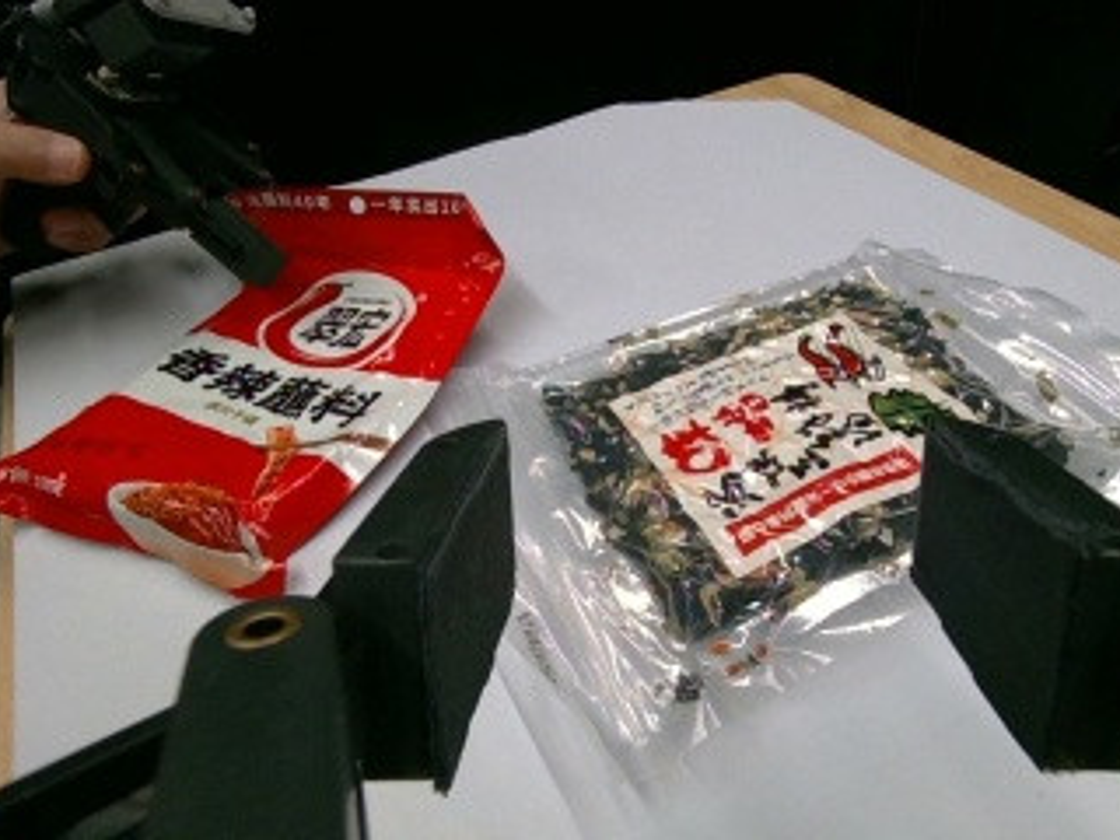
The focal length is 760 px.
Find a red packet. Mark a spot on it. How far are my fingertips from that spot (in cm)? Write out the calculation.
Where the fingertips would meet: pixel (713, 464), depth ≈ 11.2 cm
Red packet: pixel (204, 467), depth ≈ 29.1 cm
Forward = object depth - fingertip depth = 29.1 - 11.2 = 17.9 cm
Right of the fingertips ≈ -18.1 cm
Down from the fingertips ≈ 1.2 cm
Distance = √(forward² + right² + down²) = √(17.9² + (-18.1)² + 1.2²) = 25.5 cm
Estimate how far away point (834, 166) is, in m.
0.48
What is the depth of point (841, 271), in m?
0.38
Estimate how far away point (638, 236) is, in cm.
43.1
